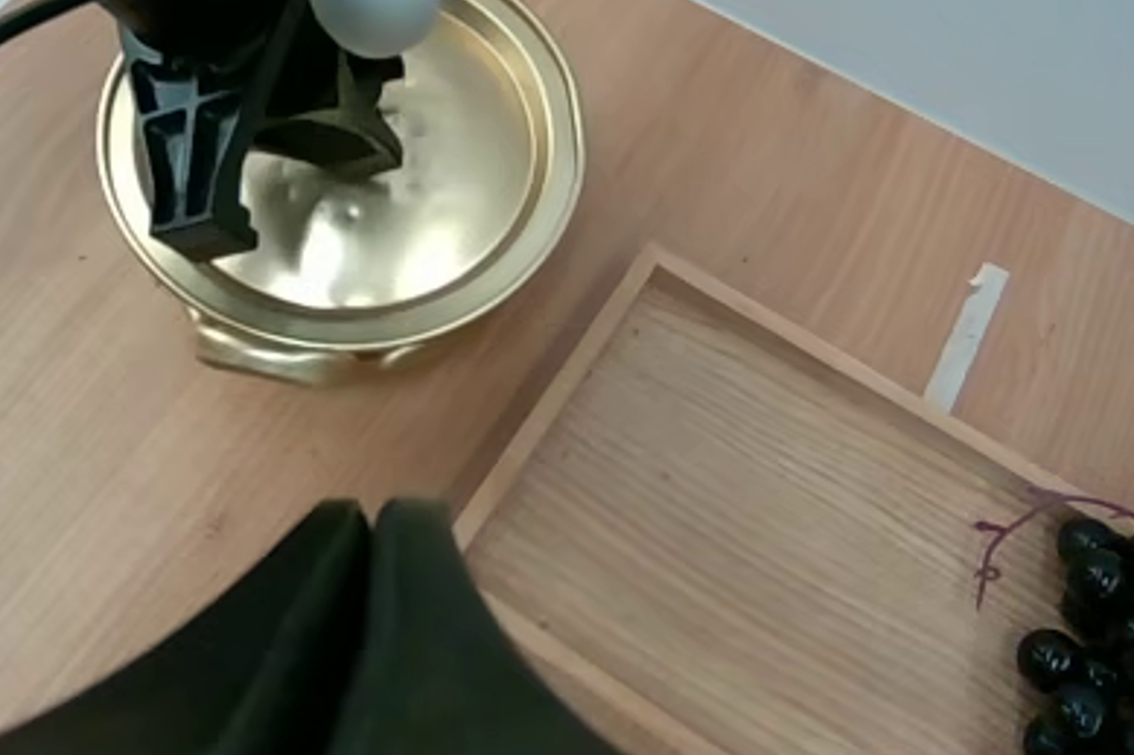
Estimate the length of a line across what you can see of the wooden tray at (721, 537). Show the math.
Real span ≈ 20.0 cm
Edge pixels: (507, 449), (1020, 750)
Span in the image = sqrt((1020 - 507)^2 + (750 - 449)^2) = 595 px
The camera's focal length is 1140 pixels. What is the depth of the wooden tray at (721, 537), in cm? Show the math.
Distance = focal length * real span / span in the image = 1140 * 20.0 / 595 = 38.3 cm
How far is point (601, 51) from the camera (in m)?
0.53
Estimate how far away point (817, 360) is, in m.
0.43
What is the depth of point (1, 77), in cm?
49.6
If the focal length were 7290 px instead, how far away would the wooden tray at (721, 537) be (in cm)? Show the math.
Distance = focal length * real span / span in the image = 7290 * 20.0 / 595 = 245.0 cm
